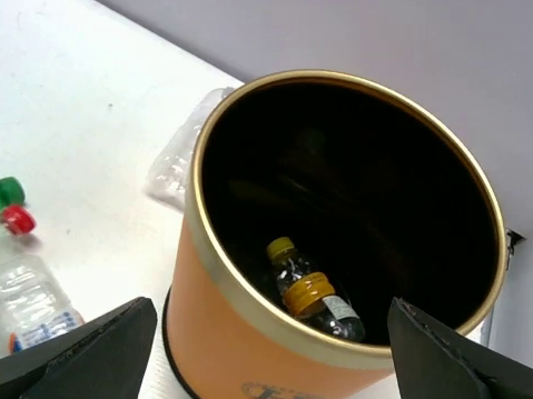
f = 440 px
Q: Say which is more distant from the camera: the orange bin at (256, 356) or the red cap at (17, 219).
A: The red cap
